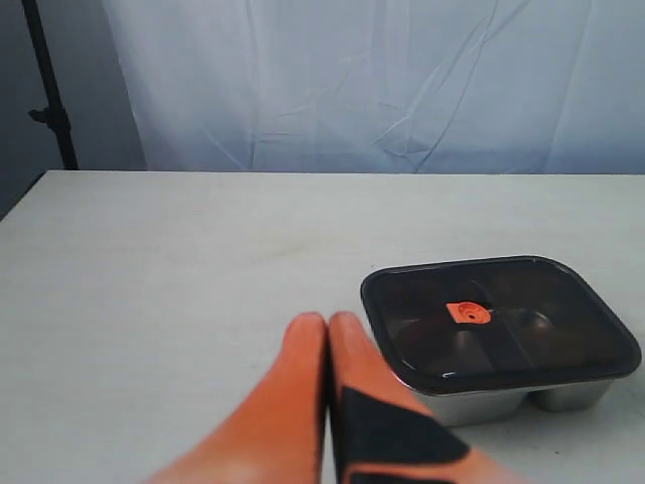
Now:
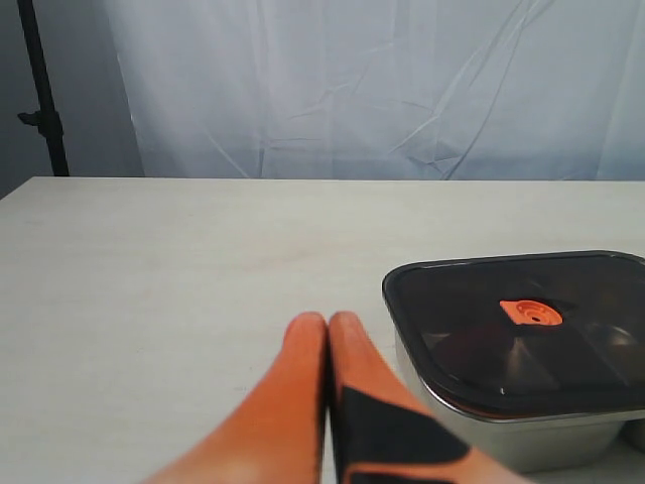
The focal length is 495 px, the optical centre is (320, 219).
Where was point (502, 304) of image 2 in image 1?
[448, 305]
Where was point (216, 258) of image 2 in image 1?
[222, 253]
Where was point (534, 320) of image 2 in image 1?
[470, 318]
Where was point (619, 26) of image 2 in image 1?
[568, 41]
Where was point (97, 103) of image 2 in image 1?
[100, 99]
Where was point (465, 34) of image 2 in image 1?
[434, 46]
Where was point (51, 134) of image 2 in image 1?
[60, 129]
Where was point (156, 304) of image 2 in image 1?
[178, 295]
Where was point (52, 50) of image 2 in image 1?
[57, 52]
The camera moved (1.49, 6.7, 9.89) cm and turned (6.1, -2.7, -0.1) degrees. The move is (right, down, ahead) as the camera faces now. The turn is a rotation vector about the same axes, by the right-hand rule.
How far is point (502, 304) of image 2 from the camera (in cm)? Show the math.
Same point in image 1: (448, 305)
Lens distortion: small
Without the rotation = (448, 305) rotated by (-6.1, 2.7, 0.1) degrees = (477, 362)
Parallax in y = 362 - 304 = 58 px
Pixels from centre = 362 - 219 = 143 px
Depth = (focal length * move down - pixels from centre * move ahead) / parallax = (495 * 6.7 - 143 * 9.89) / 58 = (3316.5 - 1414.27) / 58 = 1902.23 / 58 = 32.8 cm
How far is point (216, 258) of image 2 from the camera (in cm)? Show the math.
Same point in image 1: (222, 253)
Lens distortion: small
Without the rotation = (222, 253) rotated by (-6.1, 2.7, 0.1) degrees = (245, 306)
Parallax in y = 306 - 258 = 48 px
Pixels from centre = 306 - 219 = 87 px
Depth = (focal length * move down - pixels from centre * move ahead) / parallax = (495 * 6.7 - 87 * 9.89) / 48 = (3316.5 - 860.43) / 48 = 2456.07 / 48 = 51.2 cm
